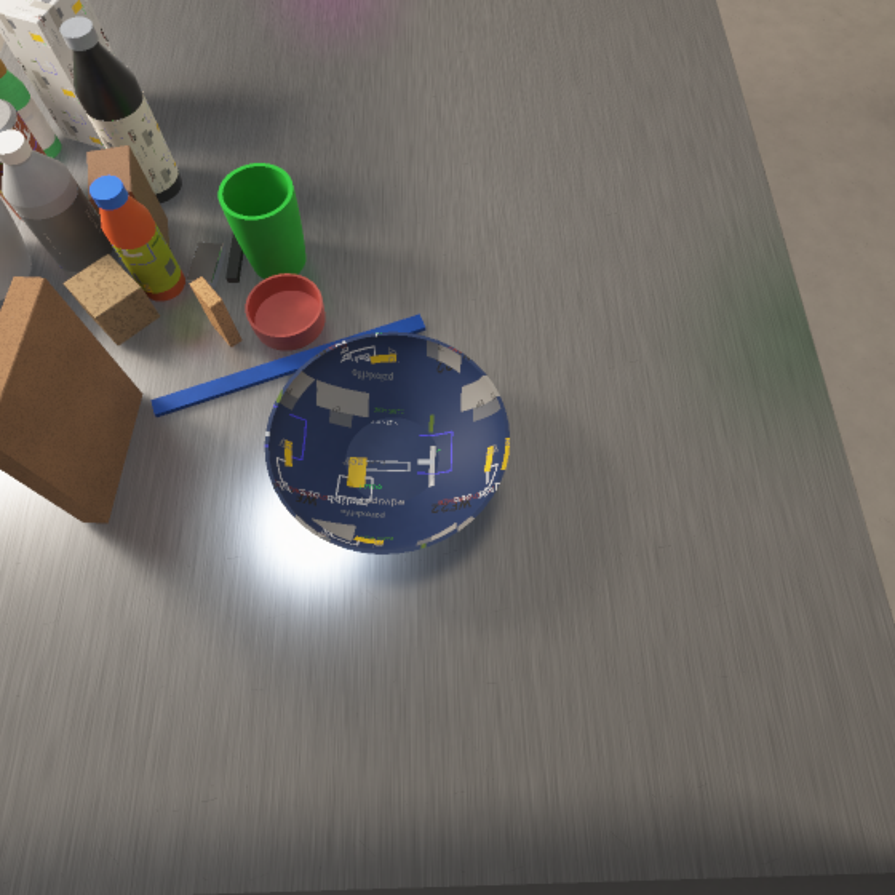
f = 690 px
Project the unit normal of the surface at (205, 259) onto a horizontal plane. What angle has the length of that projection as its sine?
approx. 0 degrees
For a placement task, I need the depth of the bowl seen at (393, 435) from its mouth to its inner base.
approx. 2 inches
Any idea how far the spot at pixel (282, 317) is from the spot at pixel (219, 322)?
approx. 3 inches
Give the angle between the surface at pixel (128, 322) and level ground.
approx. 90 degrees
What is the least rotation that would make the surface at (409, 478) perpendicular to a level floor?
approx. 90 degrees
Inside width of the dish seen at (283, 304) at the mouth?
approx. 3 inches
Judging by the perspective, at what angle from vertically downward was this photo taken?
approx. 24 degrees
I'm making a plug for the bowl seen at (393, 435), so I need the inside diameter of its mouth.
approx. 8 inches
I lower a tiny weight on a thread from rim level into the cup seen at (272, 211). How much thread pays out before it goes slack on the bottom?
approx. 4 inches
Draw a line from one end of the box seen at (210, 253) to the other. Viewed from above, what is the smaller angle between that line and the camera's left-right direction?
approx. 84 degrees
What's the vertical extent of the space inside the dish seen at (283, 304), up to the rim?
approx. 1 inch
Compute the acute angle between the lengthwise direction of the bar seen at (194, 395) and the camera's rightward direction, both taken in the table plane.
approx. 21 degrees
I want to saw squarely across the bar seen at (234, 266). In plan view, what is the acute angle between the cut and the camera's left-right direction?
approx. 0 degrees
